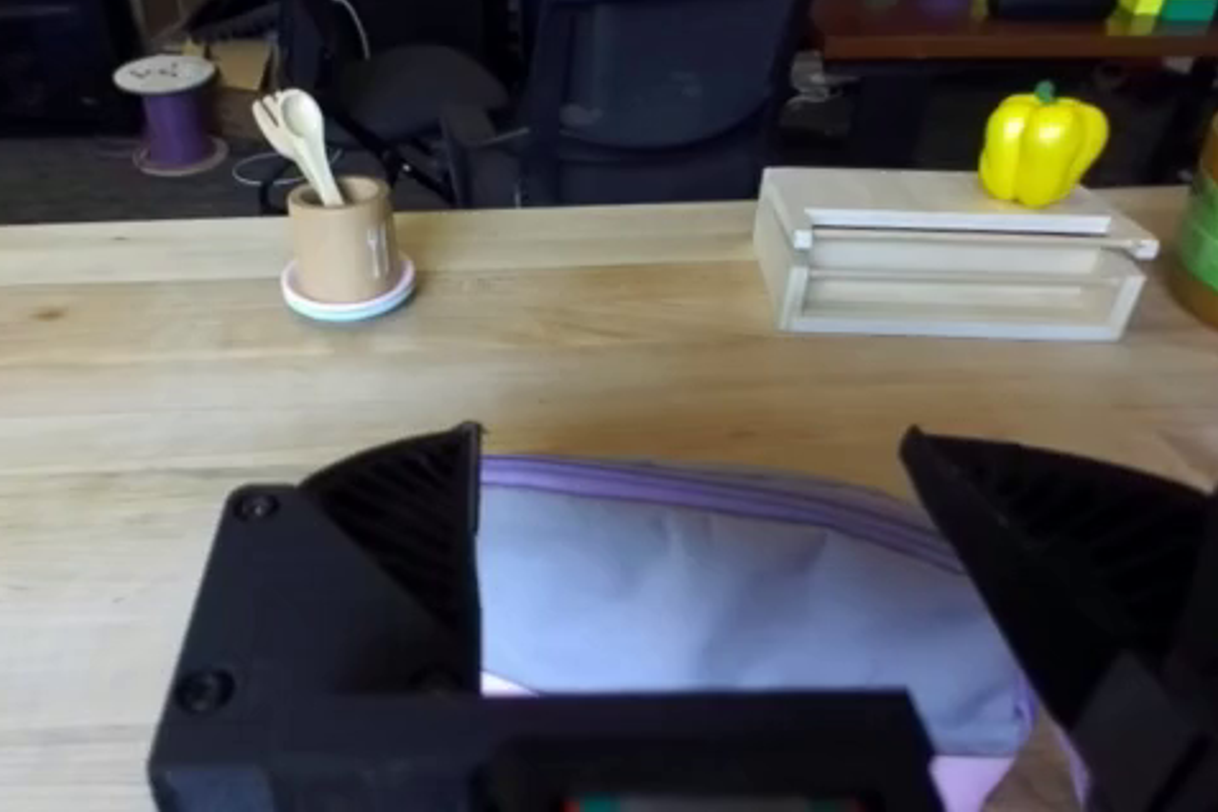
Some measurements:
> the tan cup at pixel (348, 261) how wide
roughly 5.7 cm
